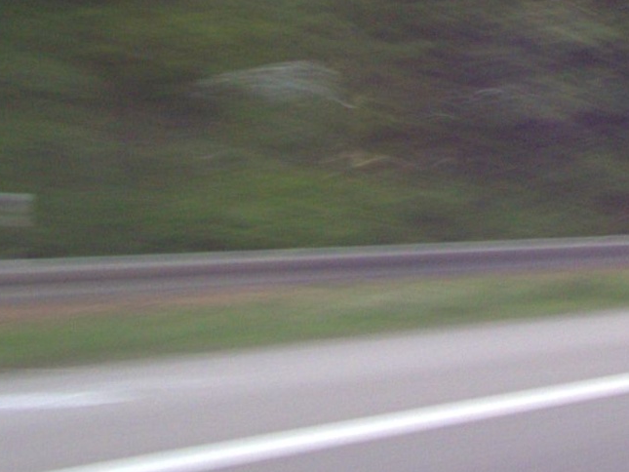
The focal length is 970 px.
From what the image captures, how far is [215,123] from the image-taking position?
14.9 metres

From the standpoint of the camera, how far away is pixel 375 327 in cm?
951

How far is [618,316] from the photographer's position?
1007 centimetres

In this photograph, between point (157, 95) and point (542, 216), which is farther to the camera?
point (542, 216)

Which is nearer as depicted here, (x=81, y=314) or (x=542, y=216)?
(x=81, y=314)

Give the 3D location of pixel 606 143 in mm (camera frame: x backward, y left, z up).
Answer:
(-17706, -5470, 1664)

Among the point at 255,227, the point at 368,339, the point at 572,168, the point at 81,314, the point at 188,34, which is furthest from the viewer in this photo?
the point at 572,168

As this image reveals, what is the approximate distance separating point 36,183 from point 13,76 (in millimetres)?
1637

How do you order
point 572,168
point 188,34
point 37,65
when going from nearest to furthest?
1. point 37,65
2. point 188,34
3. point 572,168

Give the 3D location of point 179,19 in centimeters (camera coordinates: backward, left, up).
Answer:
(-1450, 184, 299)

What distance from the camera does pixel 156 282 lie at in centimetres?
885

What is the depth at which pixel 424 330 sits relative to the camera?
31.1 feet

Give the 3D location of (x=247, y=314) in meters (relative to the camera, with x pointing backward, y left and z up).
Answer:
(-11.62, 0.72, -0.86)

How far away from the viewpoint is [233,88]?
14.1m

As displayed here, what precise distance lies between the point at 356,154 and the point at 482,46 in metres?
3.90

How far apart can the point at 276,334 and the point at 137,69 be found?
6.03 metres

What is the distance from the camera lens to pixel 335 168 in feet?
46.4

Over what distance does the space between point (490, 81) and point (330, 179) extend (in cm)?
337

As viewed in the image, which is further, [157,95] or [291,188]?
[157,95]

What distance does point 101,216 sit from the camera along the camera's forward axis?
12.8 meters

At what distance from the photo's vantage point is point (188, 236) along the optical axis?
12840 millimetres

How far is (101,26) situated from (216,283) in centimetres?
552

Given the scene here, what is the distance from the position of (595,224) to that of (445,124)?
3.21 meters
